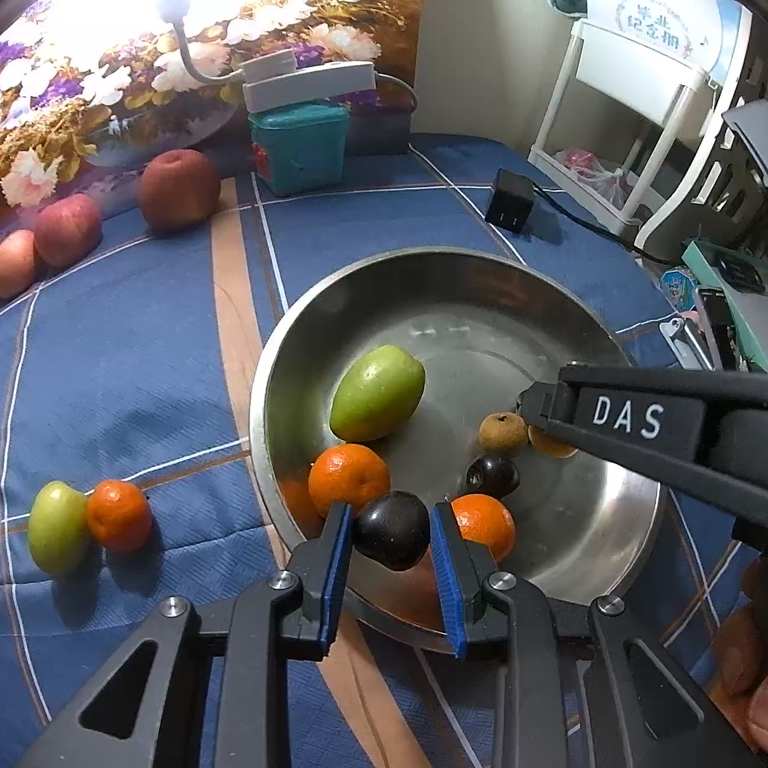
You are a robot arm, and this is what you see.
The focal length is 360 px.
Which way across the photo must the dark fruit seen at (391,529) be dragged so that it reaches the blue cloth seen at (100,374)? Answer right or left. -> left
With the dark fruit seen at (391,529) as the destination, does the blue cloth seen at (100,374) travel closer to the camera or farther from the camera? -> closer
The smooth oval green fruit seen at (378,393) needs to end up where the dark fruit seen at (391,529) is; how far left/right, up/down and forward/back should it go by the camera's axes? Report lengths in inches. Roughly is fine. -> right by 0, then down by 2, then back by 2
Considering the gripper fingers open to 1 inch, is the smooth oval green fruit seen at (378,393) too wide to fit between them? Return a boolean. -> True
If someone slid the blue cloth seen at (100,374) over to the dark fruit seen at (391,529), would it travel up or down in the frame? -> down
